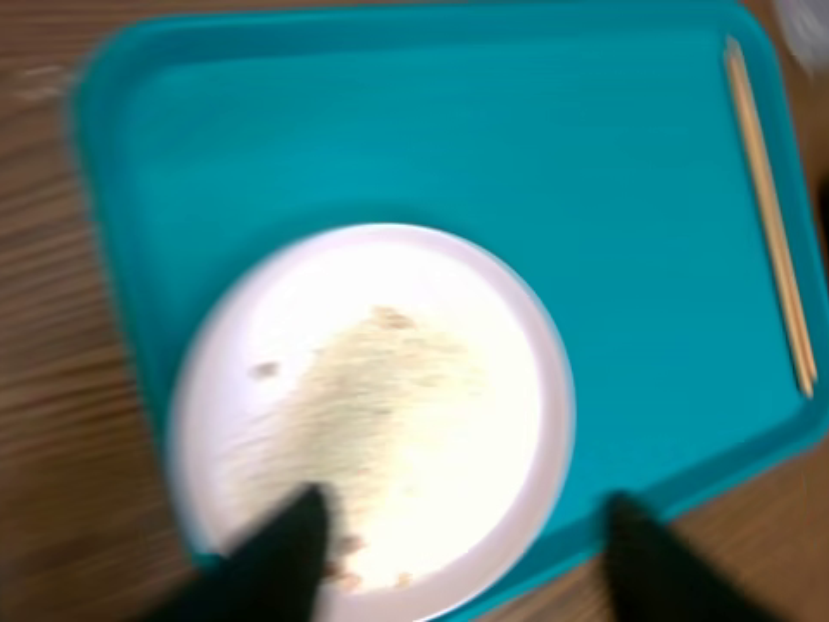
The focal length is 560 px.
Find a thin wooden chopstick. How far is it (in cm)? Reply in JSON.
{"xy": [734, 59], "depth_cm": 38.0}
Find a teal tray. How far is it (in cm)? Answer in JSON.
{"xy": [520, 126], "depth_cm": 31.6}
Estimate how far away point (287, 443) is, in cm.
25.2
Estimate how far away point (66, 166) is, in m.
0.23
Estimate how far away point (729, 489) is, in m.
0.37
